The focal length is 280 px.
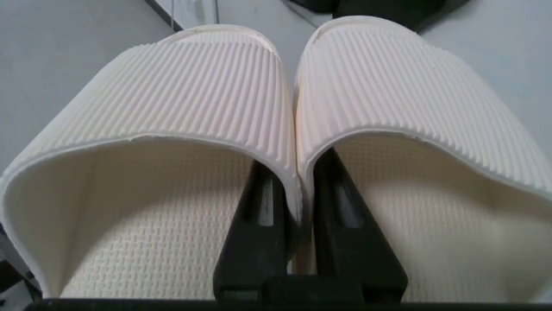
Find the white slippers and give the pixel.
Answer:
(198,95)

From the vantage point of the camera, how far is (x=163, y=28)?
1.06 metres
